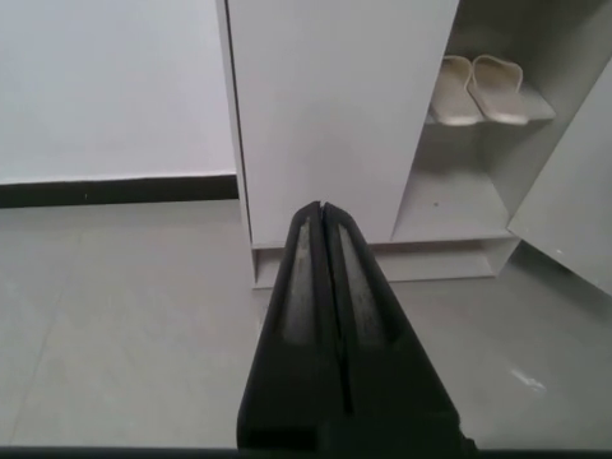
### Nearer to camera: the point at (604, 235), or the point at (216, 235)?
The point at (604, 235).

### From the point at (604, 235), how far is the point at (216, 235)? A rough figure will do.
About 832 millimetres.

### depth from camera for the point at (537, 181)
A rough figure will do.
About 809 millimetres.

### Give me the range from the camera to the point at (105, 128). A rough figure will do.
About 963 millimetres.

